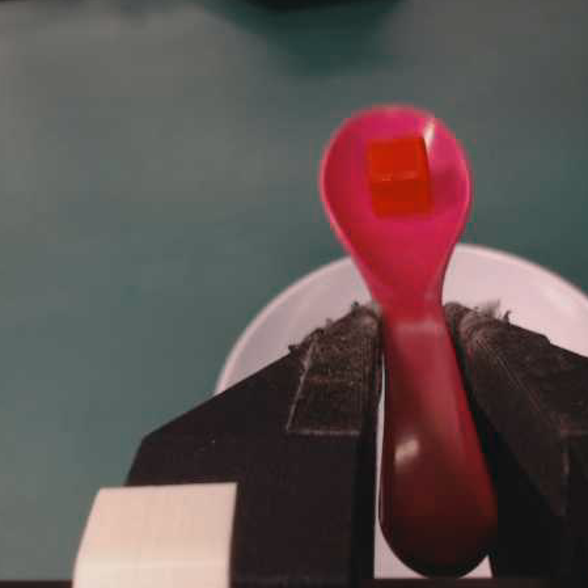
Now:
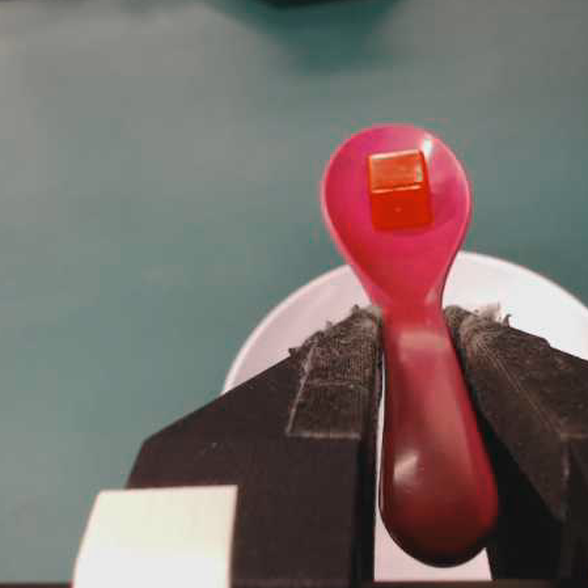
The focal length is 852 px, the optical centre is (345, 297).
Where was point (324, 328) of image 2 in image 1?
[323, 325]
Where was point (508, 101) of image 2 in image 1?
[509, 101]
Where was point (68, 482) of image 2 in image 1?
[55, 487]
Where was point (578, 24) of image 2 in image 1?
[579, 25]
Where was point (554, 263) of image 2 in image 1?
[557, 263]
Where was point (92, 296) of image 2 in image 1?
[82, 297]
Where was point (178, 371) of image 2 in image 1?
[170, 372]
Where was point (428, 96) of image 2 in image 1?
[428, 96]
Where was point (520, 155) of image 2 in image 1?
[521, 154]
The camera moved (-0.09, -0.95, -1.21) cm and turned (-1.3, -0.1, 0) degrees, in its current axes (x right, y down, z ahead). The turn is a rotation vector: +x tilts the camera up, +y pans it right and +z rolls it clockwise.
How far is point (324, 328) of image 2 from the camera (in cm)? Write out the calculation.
Same point in image 1: (323, 325)
Lens distortion: small
Corrected for the turn = (323, 325) rotated by (1.3, 0.1, 0) degrees = (324, 306)
Parallax in y = 306 - 328 = -22 px
Pixels from centre = 306 - 297 = 9 px
Depth = (focal length * move down - pixels from centre * move ahead) / parallax = (852 * (-0.95) - 9 * (-1.21)) / (-22) = (-809.4 - (-10.89)) / (-22) = -798.51 / (-22) = 36.3 cm
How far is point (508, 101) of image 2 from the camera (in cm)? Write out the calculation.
Same point in image 1: (509, 101)
Lens distortion: small
Corrected for the turn = (509, 101) rotated by (1.3, 0.1, 0) degrees = (511, 80)
Parallax in y = 80 - 101 = -21 px
Pixels from centre = 80 - 297 = -217 px
Depth = (focal length * move down - pixels from centre * move ahead) / parallax = (852 * (-0.95) - (-217) * (-1.21)) / (-21) = (-809.4 - 262.57) / (-21) = -1071.97 / (-21) = 51.0 cm
